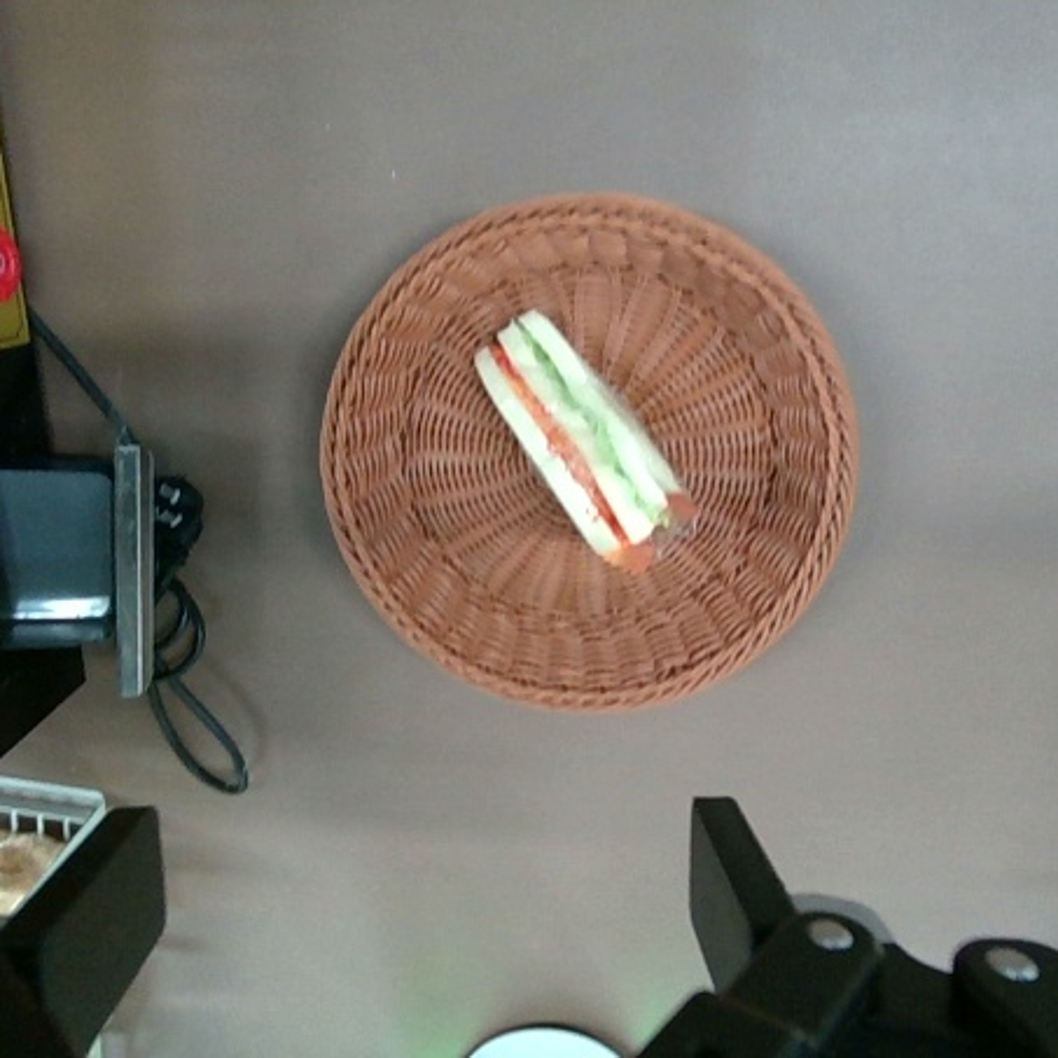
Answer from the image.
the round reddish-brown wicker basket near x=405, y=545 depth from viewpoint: 546 mm
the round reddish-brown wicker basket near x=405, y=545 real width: 291 mm
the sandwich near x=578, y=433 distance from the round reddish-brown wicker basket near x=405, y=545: 151 mm
